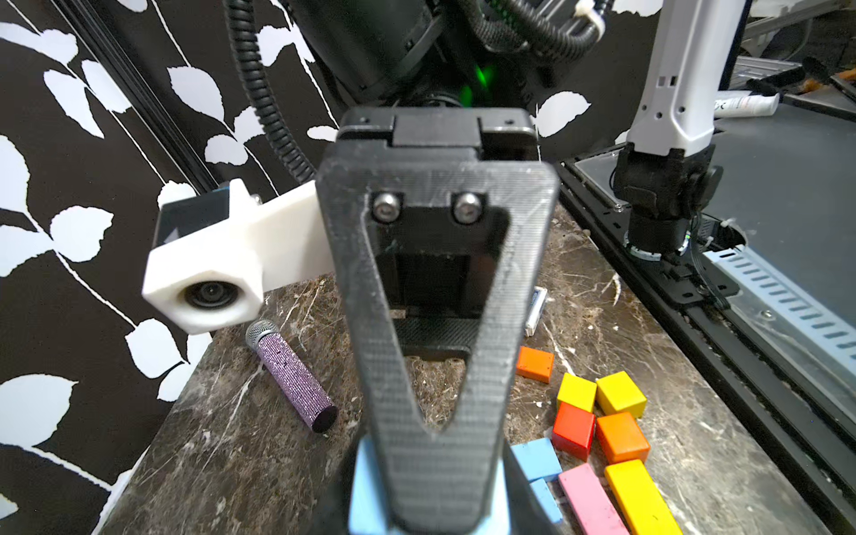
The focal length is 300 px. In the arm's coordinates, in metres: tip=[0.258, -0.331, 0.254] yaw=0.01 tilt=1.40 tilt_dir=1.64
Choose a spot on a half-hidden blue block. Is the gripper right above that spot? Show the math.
Half-hidden blue block: at (536, 471)
Spot straight below the gripper: (420, 429)
Error right in the image ≈ 0.032 m
Error up in the image ≈ -0.017 m
Image right, in the arm's axes = (cos(yaw), sin(yaw)) = (cos(0.01), sin(0.01)) = (1.000, 0.010)
Image up, in the arm's axes = (-sin(yaw), cos(yaw)) = (-0.010, 1.000)
Move = error right × image right + error up × image up = 0.032 × (1.000, 0.010) + (-0.017) × (-0.010, 1.000) = (0.032, -0.017) m
New position = tip + move = (0.258, -0.331) + (0.032, -0.017) = (0.290, -0.348) m
Length of the move = √(0.032² + (-0.017)²) = 0.036 m
Lined up (within 0.02 m)? 0.036 ≥ 0.02, so no
